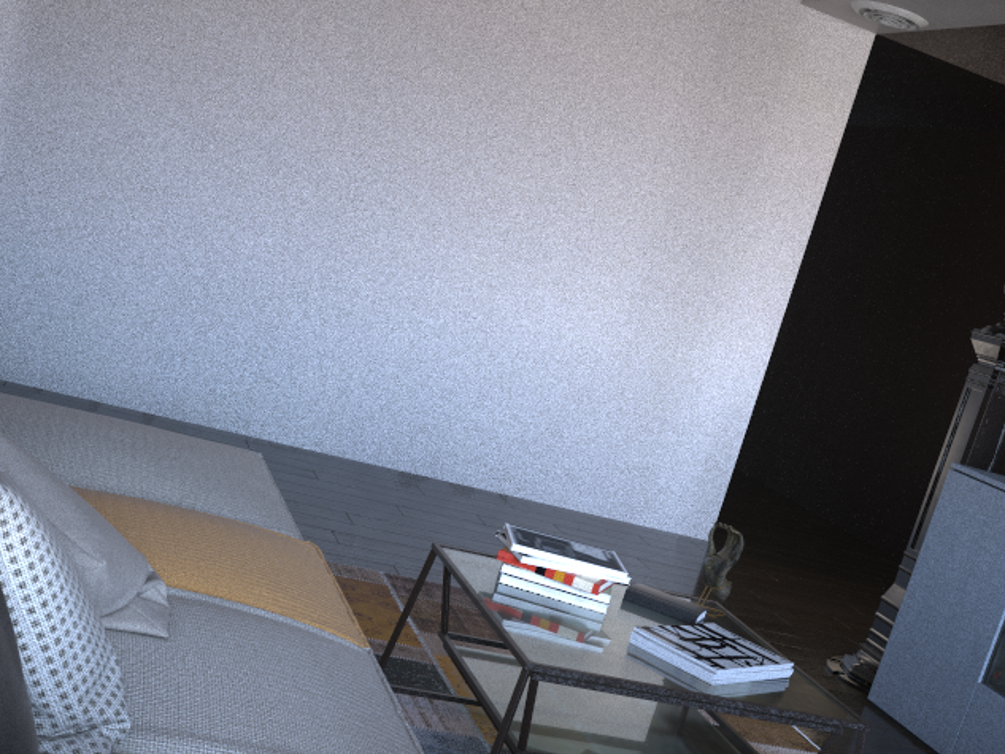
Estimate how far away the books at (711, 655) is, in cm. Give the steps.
Edges: (644, 625), (786, 680)
Physical size ≈ 32.1 cm
Size in the image = √((786 − 644)² + (680 − 625)²) = 152 px
Focal length ≈ 1410 px
Depth = focal length × physical size / size in the image = 1410 × 32.1 / 152 = 297.8 cm
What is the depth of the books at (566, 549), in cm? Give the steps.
Edges: (505, 540), (628, 574)
Physical size ≈ 28.6 cm
Size in the image = √((628 − 505)² + (574 − 540)²) = 128 px
Depth = focal length × physical size / size in the image = 1410 × 28.6 / 128 = 315.0 cm
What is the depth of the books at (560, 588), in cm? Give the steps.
Edges: (499, 573), (609, 600)
Physical size ≈ 25.6 cm
Size in the image = √((609 − 499)² + (600 − 573)²) = 113 px
Depth = focal length × physical size / size in the image = 1410 × 25.6 / 113 = 319.4 cm
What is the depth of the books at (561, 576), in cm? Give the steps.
Edges: (498, 558), (608, 592)
Physical size ≈ 25.7 cm
Size in the image = √((608 − 498)² + (592 − 558)²) = 115 px
Depth = focal length × physical size / size in the image = 1410 × 25.7 / 115 = 315.1 cm
